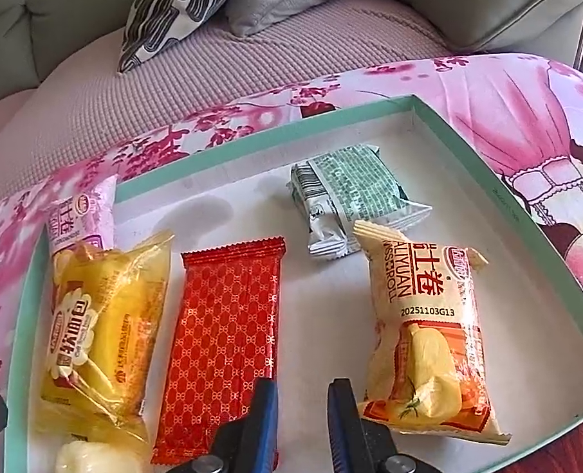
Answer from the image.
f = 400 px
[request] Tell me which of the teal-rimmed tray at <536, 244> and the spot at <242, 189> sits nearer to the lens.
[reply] The teal-rimmed tray at <536, 244>.
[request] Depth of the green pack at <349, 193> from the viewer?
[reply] 20.6 cm.
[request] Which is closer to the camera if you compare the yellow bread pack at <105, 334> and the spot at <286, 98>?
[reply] The yellow bread pack at <105, 334>.
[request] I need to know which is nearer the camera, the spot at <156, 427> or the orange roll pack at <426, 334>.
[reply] The orange roll pack at <426, 334>.
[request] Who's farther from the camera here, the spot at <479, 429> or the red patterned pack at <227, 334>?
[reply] The red patterned pack at <227, 334>.
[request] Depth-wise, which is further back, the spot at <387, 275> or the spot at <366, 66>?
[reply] The spot at <366, 66>.
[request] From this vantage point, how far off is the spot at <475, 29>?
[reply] 36.4 cm.
